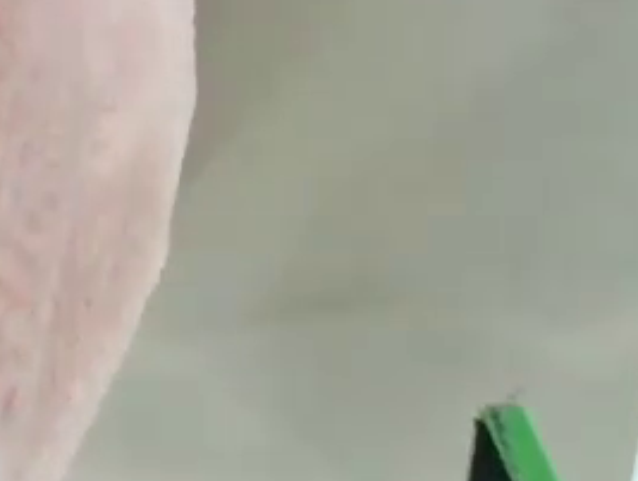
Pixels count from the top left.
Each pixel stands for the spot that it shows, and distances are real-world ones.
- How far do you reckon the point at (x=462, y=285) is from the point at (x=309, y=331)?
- The vector from the point at (x=462, y=285) to the point at (x=309, y=331) has a length of 3.9 inches.
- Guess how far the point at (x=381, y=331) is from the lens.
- The camera is separated from the point at (x=381, y=331) by 21.3 inches.
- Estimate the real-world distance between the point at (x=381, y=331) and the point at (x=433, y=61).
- The point at (x=381, y=331) and the point at (x=433, y=61) sit about 6.7 inches from each other.
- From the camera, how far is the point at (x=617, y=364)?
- In this image, the depth of the point at (x=617, y=364) is roughly 21.8 inches.
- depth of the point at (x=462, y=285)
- In camera coordinates, the point at (x=462, y=285) has a depth of 21.1 inches.
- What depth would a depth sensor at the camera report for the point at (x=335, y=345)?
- The point at (x=335, y=345) is at a depth of 21.4 inches.
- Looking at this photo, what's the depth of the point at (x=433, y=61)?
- The range from the camera to the point at (x=433, y=61) is 19.5 inches.
